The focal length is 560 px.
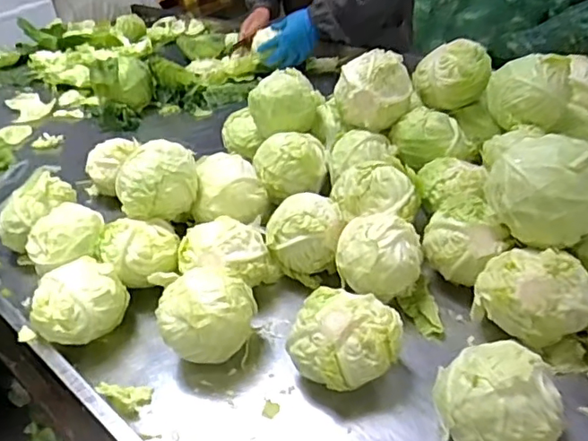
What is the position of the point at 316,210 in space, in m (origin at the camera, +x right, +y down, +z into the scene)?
(0.031, -0.014, 0.789)

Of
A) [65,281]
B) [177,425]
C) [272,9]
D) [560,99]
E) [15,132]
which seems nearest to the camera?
[177,425]

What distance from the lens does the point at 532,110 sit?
86.0 cm

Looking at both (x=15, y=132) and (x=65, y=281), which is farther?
(x=15, y=132)

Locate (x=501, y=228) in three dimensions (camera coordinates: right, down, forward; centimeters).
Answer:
(25.9, 1.0, 72.5)

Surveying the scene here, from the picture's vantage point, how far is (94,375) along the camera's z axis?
74.0 centimetres

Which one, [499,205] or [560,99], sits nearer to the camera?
[499,205]

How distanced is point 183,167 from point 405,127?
1.198 feet

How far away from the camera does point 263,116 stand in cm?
97.8

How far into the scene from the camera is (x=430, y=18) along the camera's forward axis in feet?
6.013

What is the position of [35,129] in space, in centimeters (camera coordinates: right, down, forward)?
(-61.8, -21.8, 131.6)

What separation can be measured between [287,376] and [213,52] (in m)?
1.078

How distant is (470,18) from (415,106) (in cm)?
96.3

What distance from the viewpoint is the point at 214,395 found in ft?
2.265

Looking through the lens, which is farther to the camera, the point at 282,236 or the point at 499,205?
the point at 282,236

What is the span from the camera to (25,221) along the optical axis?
88.0 cm

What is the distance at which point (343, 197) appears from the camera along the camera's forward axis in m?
0.837

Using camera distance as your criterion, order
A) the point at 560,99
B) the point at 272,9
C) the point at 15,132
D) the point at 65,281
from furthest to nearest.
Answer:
the point at 272,9 > the point at 15,132 > the point at 560,99 > the point at 65,281

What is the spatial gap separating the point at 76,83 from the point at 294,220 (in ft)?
3.146

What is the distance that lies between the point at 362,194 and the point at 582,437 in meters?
0.392

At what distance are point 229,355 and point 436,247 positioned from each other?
0.306 m

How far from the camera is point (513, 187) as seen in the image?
68.5cm

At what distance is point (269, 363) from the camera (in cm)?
72.5
